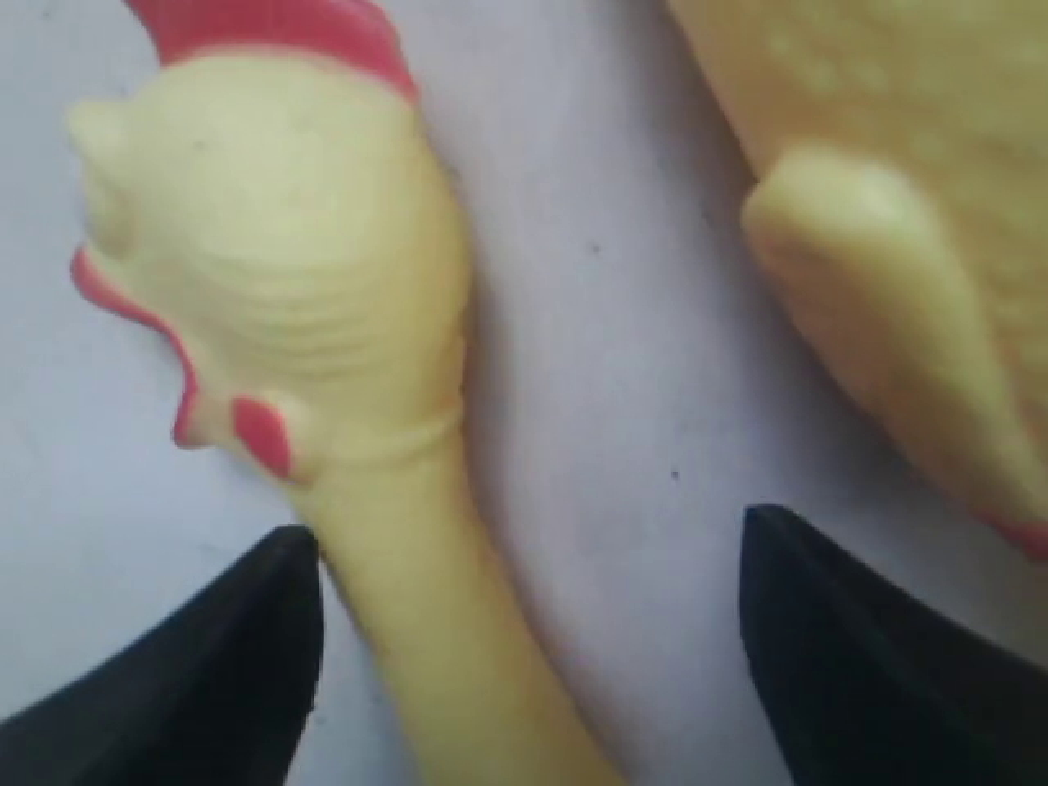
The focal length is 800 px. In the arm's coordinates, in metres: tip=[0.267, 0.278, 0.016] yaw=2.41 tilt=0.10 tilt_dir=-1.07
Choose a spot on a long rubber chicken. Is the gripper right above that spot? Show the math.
Long rubber chicken: at (274, 216)
Going straight down, the gripper lands at: (546, 480)
Gap right in the image ~ -0.032 m
Gap up in the image ~ 0.055 m
Image right, in the arm's axes = (cos(yaw), sin(yaw)) = (cos(2.41), sin(2.41)) = (-0.744, 0.668)
Image up, in the arm's axes = (-sin(yaw), cos(yaw)) = (-0.668, -0.744)
Move = gap right * image right + gap up * image up = -0.032 * (-0.744, 0.668) + 0.055 * (-0.668, -0.744) = (-0.013, -0.062) m
New position = tip + move = (0.267, 0.278) + (-0.013, -0.062) = (0.254, 0.216) m
Length of the move = sqrt((-0.013)**2 + (-0.062)**2) = 0.063 m
Lined up (within 0.02 m)? 0.063 >= 0.02, so no
